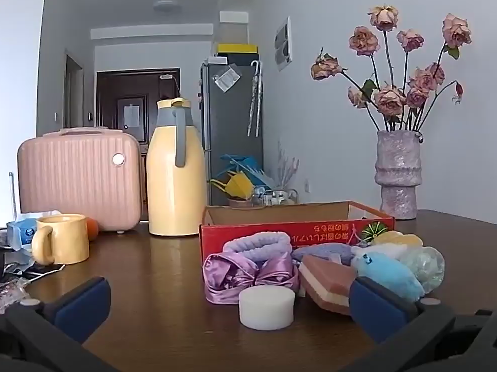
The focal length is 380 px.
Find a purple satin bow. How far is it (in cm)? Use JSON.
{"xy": [229, 273], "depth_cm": 45.3}
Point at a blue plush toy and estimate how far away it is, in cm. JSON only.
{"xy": [382, 269], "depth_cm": 39.2}
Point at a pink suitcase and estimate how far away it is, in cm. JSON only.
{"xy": [70, 170], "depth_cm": 81.5}
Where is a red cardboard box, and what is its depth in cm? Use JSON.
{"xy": [309, 224], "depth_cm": 58.9}
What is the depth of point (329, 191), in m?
2.00
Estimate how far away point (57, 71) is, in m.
3.26
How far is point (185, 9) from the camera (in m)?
4.12
